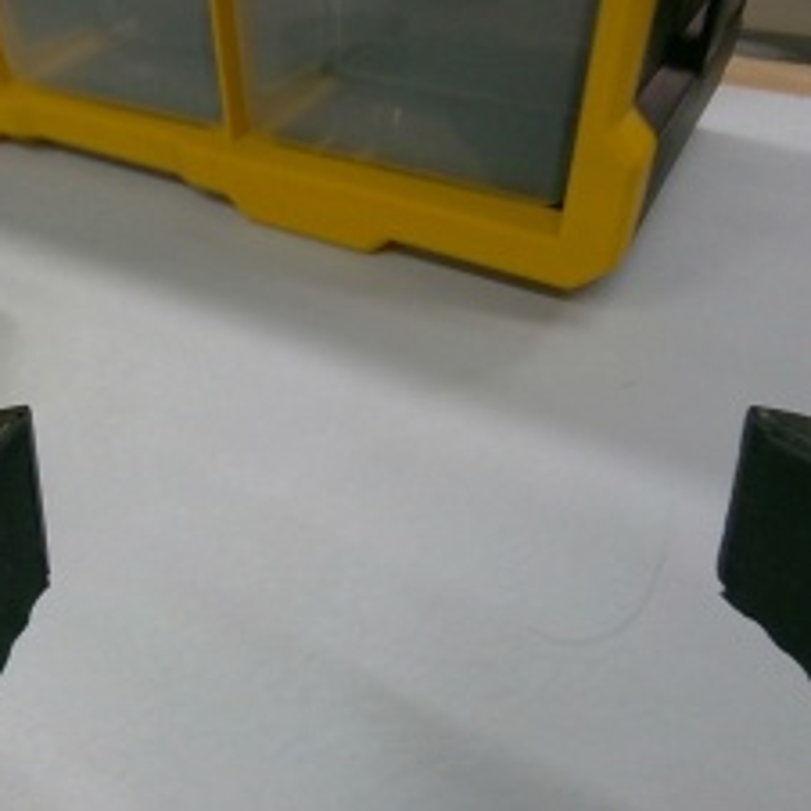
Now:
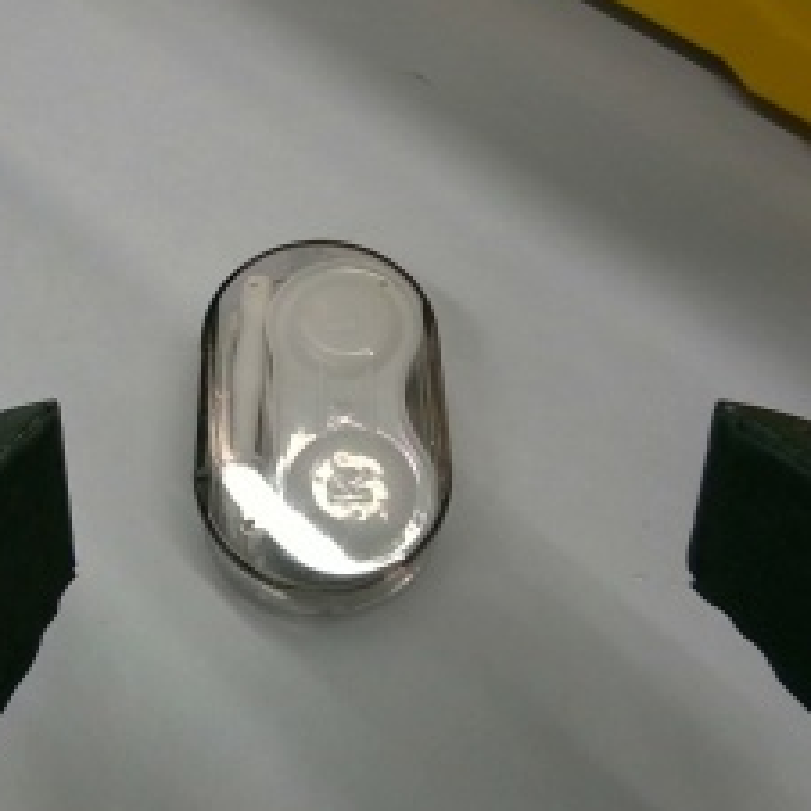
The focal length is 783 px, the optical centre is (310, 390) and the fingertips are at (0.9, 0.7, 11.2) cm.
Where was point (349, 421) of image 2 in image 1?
out of view
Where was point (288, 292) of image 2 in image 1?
out of view
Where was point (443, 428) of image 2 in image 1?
out of view
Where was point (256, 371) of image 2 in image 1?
out of view
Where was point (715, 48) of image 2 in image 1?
[171, 167]
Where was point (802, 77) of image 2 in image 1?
[210, 170]
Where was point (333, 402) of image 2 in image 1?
out of view
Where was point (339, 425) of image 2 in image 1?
out of view
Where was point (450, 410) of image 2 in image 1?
out of view
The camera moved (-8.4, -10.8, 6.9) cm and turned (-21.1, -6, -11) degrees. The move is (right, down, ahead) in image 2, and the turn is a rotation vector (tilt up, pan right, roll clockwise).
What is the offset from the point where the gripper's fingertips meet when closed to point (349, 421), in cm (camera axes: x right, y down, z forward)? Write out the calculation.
Same point in image 1: out of view, so can't triangulate
Estimated depth ≈ 12.5 cm
Right of the camera = (x − centre x) × depth / focal length = (349 − 310) × 12.5 / 783 = 0.6 cm
Down from the camera = (y − centre y) × depth / focal length = (421 − 390) × 12.5 / 783 = 0.5 cm
From the fingertips = (right, down, depth) − fingertips = (0.6, 0.5, 12.5) − (0.9, 0.7, 11.2) = (-0.3, -0.2, 1.3) cm
Is that point where the fingertips would close? maybe
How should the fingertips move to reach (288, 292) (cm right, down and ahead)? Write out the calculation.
Same point in image 1: out of view, so can't triangulate
Estimated depth ≈ 13.4 cm
Right of the camera = (x − centre x) × depth / focal length = (288 − 310) × 13.4 / 783 = -0.4 cm
Down from the camera = (y − centre y) × depth / focal length = (292 − 390) × 13.4 / 783 = -1.7 cm
From the fingertips = (right, down, depth) − fingertips = (-0.4, -1.7, 13.4) − (0.9, 0.7, 11.2) = (-1.3, -2.4, 2.2) cm
Is that point where the fingertips would close? no
